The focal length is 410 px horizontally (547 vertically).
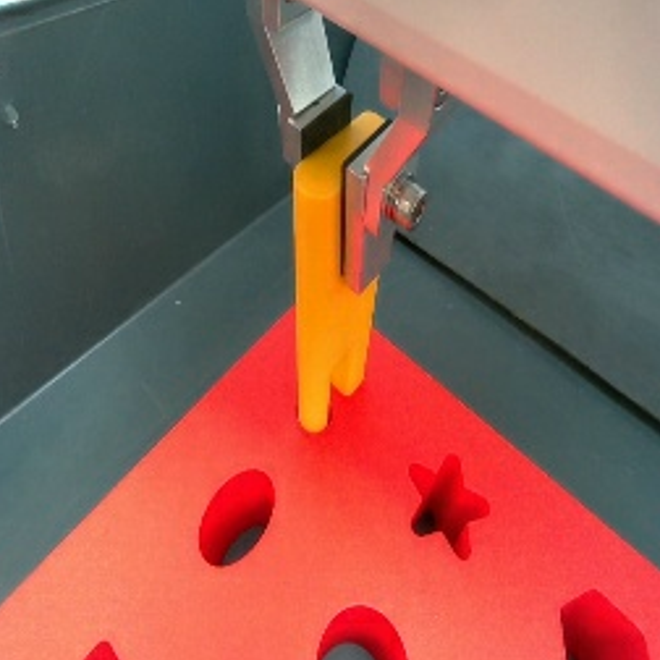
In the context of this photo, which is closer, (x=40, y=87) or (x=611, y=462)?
(x=40, y=87)

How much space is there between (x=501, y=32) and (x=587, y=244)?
273 mm

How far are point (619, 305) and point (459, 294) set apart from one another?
10.6 centimetres

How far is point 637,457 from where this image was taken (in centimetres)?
26.3

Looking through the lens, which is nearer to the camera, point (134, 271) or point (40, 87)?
point (40, 87)

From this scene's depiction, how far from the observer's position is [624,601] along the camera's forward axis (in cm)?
17.1

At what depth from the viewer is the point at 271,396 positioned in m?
0.21

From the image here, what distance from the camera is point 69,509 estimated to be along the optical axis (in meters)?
0.23

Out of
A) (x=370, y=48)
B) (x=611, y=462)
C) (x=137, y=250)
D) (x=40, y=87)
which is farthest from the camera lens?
(x=370, y=48)

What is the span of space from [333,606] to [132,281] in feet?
0.75

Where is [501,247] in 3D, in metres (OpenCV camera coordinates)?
(0.132, -0.048, 0.318)

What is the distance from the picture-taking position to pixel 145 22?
25.7 cm

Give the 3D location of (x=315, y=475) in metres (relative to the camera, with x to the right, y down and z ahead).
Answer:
(-0.007, 0.051, 0.191)

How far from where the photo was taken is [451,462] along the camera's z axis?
202 millimetres

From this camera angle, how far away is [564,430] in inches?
10.64

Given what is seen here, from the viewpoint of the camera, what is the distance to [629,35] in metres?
0.06

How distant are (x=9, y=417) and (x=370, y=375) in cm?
23.0

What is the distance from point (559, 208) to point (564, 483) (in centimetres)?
14.7

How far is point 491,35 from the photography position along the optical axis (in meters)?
0.07

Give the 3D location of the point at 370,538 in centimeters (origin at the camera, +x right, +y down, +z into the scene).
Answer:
(1.8, 6.8, 17.8)

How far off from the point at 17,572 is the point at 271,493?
0.458ft

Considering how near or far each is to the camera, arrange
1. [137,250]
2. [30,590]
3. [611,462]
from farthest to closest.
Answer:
[137,250], [611,462], [30,590]

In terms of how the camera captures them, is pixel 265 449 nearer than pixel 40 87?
Yes
